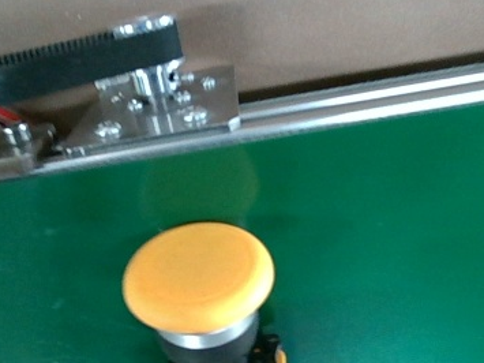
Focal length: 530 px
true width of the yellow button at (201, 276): 4.1 cm.
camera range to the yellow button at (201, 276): 14.1 cm.
